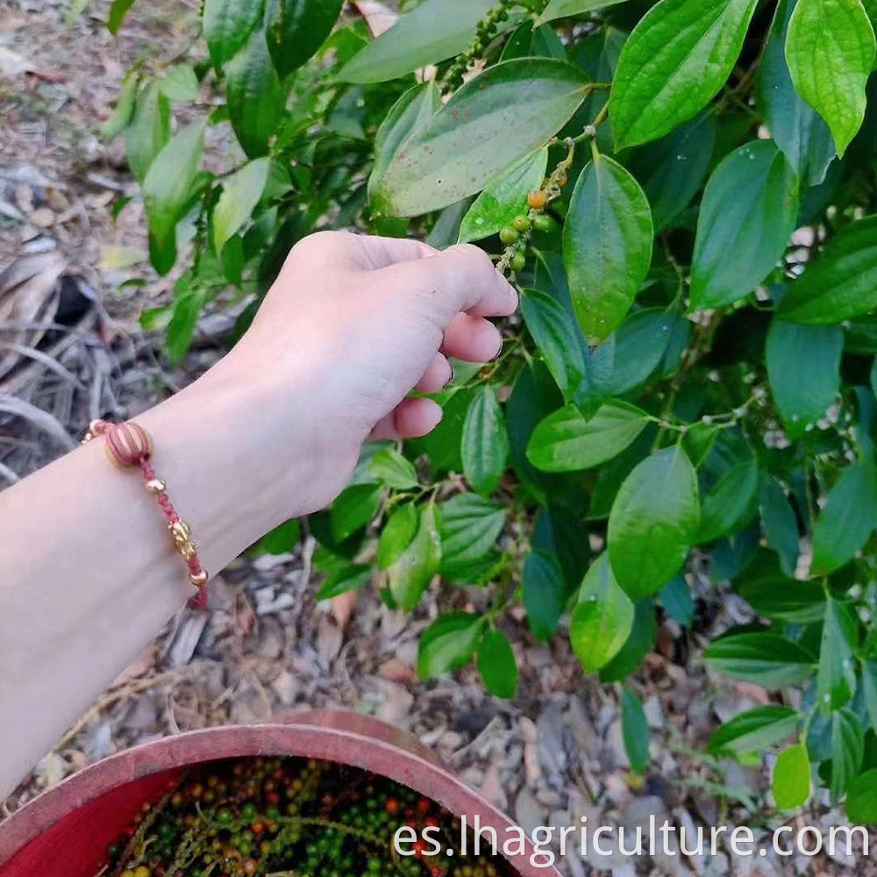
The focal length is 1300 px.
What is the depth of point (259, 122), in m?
0.450
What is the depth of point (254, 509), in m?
0.428
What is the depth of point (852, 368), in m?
0.483
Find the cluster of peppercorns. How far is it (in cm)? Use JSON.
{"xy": [531, 219], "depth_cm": 36.8}
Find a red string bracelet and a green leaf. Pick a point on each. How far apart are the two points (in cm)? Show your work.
Red string bracelet: pixel (139, 455), depth ~ 38.7 cm
Green leaf: pixel (480, 135), depth ~ 37.8 cm
Difference in the image plane ~ 13.8 cm
Depth difference = 38.7 - 37.8 = 0.9 cm
Straight-line distance = sqrt(difference in the image plane**2 + depth difference**2) = sqrt(13.8**2 + 0.9**2) = 13.8 cm
